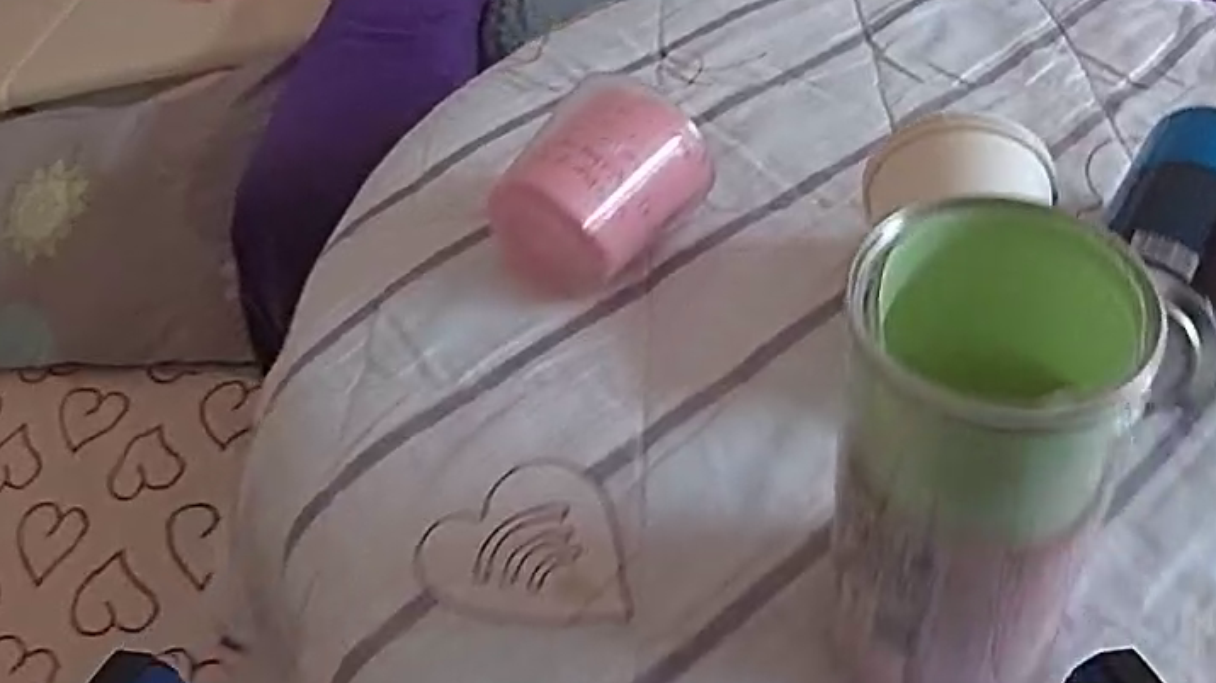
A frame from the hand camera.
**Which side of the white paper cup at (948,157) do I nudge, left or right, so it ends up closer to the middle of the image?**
right

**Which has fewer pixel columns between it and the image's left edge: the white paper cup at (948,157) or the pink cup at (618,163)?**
the pink cup

